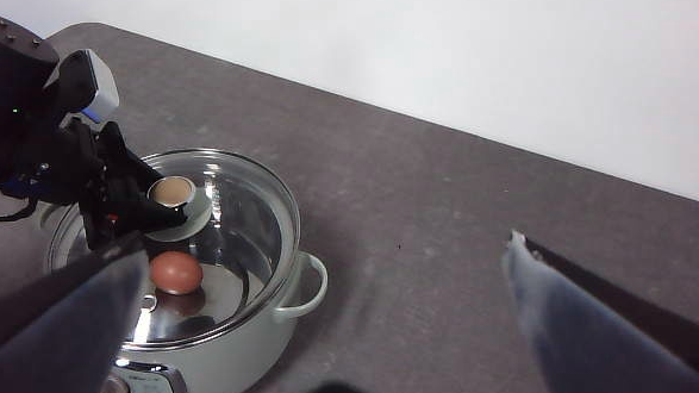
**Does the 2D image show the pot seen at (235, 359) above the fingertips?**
No.

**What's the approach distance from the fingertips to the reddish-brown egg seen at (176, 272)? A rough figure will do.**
342 mm.

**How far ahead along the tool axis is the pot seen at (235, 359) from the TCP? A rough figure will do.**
264 mm.

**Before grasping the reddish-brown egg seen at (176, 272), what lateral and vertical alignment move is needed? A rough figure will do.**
Left: 150 mm; down: 245 mm.

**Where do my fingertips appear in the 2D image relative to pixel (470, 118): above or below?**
Below.

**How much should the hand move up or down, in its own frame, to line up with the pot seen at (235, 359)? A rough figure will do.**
Down: 283 mm.

